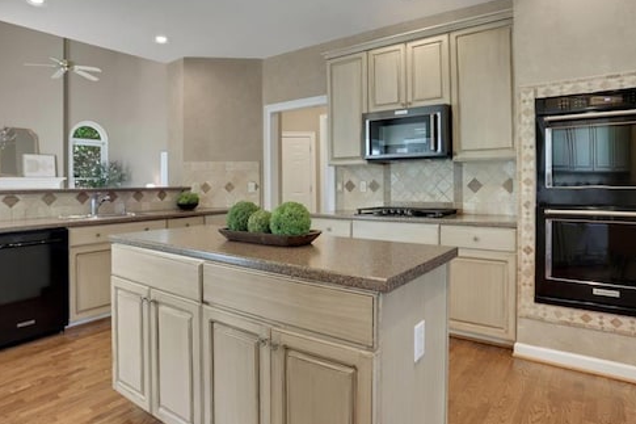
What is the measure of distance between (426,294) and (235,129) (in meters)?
3.99

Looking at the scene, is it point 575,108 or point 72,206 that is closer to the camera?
point 575,108

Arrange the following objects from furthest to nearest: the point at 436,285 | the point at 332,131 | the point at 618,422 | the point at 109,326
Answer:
1. the point at 332,131
2. the point at 109,326
3. the point at 618,422
4. the point at 436,285

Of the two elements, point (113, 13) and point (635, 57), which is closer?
point (635, 57)

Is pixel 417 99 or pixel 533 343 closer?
pixel 533 343

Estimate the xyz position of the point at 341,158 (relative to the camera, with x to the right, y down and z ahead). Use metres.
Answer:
(0.23, -0.54, 4.05)

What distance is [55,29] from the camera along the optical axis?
382 centimetres

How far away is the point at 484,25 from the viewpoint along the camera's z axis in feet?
10.3

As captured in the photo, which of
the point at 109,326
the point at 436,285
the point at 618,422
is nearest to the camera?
the point at 436,285

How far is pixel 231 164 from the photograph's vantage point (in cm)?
505

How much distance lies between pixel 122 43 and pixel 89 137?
188 inches

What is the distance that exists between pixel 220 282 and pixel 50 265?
89.1 inches

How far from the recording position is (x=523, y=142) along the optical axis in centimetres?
277

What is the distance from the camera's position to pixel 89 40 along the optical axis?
416 cm

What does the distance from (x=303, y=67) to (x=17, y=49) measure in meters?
6.04

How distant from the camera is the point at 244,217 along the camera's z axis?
187 centimetres

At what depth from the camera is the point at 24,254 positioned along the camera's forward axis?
9.75ft

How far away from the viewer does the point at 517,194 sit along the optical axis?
283 centimetres

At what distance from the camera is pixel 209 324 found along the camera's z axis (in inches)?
65.2

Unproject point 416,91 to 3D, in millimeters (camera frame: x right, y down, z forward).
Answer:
(844, -1044, 3491)

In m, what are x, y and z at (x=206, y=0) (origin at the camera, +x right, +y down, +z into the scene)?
(-0.94, -1.78, 3.33)

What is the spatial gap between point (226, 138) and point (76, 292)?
96.2 inches

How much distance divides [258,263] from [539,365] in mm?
2222
